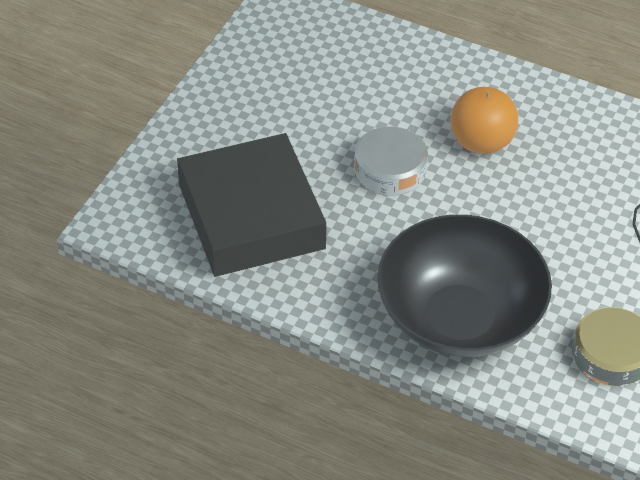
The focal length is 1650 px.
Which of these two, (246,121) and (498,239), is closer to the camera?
(498,239)

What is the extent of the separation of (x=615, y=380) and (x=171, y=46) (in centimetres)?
158.7

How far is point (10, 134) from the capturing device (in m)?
2.96

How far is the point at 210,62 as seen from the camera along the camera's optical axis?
2.05 m

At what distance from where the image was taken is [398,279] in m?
1.80

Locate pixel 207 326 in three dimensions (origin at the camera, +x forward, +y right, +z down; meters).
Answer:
(2.684, -0.183, 0.141)

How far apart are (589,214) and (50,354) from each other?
1.07 m

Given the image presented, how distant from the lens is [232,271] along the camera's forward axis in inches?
72.10

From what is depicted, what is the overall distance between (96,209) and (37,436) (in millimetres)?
756

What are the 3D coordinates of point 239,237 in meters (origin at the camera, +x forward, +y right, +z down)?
(1.806, -0.088, -0.003)

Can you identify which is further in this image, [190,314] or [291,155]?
[190,314]

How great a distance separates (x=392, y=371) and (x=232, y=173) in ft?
0.99

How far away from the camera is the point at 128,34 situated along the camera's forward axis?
3129 mm

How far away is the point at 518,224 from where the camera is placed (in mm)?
1885

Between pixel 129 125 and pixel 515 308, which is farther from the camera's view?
pixel 129 125

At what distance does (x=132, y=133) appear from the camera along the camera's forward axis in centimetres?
296.2

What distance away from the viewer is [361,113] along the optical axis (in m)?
2.00

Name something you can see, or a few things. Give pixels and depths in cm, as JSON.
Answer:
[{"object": "box", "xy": [251, 204], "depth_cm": 183.7}]
